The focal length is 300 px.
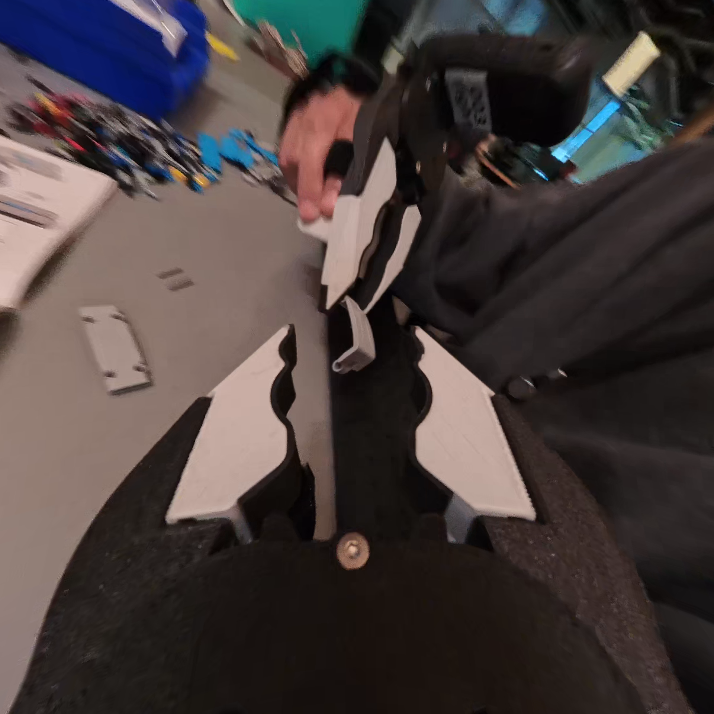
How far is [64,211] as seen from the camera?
257 mm

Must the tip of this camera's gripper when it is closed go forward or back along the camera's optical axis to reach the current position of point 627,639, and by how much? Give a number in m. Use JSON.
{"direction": "back", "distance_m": 0.107}

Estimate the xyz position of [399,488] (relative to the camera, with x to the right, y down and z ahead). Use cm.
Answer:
(3.6, 11.2, 25.5)

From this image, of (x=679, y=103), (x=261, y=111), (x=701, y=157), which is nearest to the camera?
(x=701, y=157)

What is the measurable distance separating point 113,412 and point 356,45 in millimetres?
3742

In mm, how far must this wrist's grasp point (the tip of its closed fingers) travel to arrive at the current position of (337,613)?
120

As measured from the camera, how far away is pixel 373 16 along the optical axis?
2492 millimetres

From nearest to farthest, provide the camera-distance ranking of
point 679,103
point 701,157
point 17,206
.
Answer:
point 17,206, point 701,157, point 679,103

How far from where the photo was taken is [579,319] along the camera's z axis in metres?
0.290

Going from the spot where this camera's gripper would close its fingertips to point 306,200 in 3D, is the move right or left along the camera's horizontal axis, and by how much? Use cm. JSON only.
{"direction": "left", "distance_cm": 3.2}

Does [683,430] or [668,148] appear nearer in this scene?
[683,430]

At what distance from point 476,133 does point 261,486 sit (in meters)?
0.246

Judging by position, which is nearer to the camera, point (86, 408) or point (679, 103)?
point (86, 408)

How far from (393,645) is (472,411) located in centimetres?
5.8

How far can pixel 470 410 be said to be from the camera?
0.284 ft

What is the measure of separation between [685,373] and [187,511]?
33.6cm

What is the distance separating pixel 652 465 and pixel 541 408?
3.41 inches

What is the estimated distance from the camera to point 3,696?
0.123m

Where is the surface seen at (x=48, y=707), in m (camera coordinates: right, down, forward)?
(-0.040, 0.046, 0.039)

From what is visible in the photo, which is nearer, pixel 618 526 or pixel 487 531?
pixel 487 531

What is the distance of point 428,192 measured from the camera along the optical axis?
0.703ft

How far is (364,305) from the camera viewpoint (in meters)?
0.199

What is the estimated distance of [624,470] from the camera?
22.1cm

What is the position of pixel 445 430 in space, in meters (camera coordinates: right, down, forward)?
(0.024, 0.020, 0.080)

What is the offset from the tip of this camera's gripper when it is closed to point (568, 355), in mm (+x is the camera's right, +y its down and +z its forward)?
(205, 13, 138)

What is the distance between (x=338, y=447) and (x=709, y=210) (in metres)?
0.366

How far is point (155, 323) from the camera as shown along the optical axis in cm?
24.8
